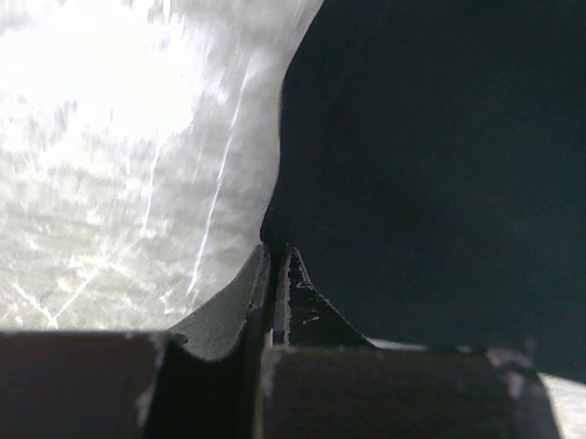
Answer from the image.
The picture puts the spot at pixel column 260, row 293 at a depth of 101 mm.
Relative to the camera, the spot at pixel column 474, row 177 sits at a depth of 167 mm.
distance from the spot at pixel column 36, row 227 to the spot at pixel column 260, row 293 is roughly 110 mm
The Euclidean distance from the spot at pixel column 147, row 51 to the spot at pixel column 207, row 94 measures 22 mm.
